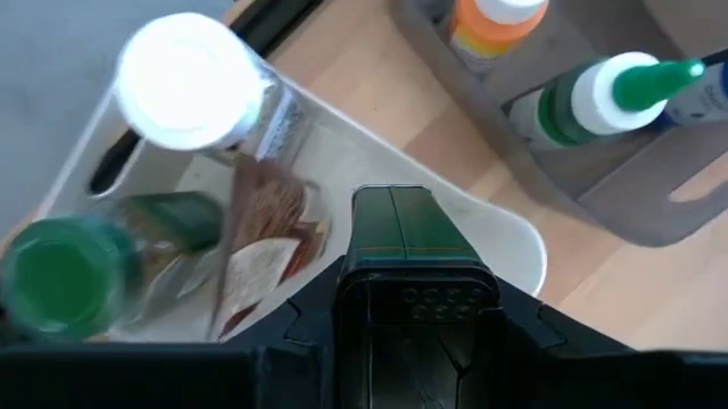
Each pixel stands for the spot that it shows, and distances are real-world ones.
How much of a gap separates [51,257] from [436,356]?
0.13 meters

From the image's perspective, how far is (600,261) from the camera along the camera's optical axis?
0.23 metres

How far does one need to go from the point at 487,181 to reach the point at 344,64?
11.5 cm

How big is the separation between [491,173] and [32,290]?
225 mm

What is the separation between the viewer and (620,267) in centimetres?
23.3

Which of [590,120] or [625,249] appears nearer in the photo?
[590,120]

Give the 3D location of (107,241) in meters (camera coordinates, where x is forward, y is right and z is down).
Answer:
(0.125, -0.089, 0.011)

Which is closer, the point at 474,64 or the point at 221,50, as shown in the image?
the point at 221,50

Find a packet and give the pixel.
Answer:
(262, 245)

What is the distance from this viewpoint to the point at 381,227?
0.317 feet

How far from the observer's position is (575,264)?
233 mm

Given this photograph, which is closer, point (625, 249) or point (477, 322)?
point (477, 322)

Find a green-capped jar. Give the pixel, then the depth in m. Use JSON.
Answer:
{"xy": [57, 273], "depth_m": 0.122}

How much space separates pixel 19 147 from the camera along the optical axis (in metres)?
0.24

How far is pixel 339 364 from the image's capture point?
77 millimetres

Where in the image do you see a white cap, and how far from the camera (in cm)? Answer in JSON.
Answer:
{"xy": [183, 78], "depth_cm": 11.5}

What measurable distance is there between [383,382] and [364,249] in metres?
0.03

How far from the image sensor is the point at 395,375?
0.07 metres

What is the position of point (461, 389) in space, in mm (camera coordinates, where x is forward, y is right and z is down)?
(76, 20, 38)

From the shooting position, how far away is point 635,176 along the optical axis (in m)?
0.23
